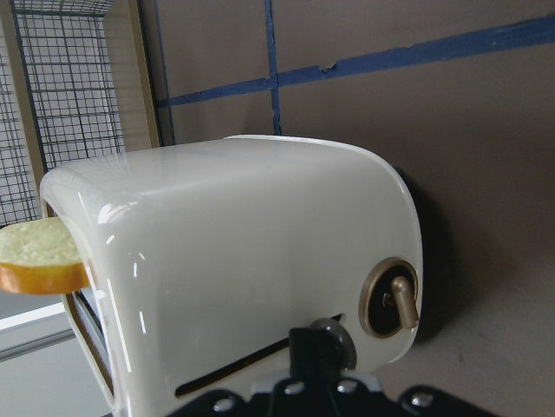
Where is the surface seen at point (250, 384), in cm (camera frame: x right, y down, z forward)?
(-1.2, 7.1, 16.2)

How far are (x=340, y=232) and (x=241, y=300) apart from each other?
56 millimetres

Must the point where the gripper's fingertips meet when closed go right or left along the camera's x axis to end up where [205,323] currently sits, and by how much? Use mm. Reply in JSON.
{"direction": "left", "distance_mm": 39}

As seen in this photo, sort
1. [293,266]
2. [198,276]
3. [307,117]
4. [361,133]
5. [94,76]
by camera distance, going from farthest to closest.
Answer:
1. [94,76]
2. [307,117]
3. [361,133]
4. [293,266]
5. [198,276]

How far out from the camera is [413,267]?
0.20 meters

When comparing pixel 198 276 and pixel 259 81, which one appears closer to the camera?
pixel 198 276

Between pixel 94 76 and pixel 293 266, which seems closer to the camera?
pixel 293 266

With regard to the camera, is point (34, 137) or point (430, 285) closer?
point (430, 285)

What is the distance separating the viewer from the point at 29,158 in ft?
1.59

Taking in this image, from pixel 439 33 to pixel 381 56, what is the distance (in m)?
0.04

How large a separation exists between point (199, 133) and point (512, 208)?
34.0cm

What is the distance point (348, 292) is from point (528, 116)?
0.11 m

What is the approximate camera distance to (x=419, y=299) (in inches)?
7.95

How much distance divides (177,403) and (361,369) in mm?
97

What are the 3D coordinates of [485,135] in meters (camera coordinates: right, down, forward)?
(0.093, -0.033, 0.183)

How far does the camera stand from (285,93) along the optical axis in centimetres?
30.1

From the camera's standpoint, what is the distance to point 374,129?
237 millimetres

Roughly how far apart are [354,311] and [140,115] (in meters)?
0.47

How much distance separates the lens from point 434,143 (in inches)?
8.07

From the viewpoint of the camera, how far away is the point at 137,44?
0.52 meters

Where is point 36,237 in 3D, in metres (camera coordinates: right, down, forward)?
(-0.122, 0.015, 0.203)

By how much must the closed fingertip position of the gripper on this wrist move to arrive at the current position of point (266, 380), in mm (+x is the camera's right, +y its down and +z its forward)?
(-17, 13, 7)

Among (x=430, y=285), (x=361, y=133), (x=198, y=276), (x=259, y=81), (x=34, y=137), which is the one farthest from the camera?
(x=34, y=137)

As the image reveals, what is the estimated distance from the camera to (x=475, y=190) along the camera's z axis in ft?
0.63

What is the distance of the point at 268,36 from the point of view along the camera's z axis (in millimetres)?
303

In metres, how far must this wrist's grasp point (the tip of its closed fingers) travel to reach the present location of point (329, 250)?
0.04

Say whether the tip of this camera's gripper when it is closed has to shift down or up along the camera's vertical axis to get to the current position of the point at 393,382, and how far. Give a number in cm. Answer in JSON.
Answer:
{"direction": "down", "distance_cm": 5.7}
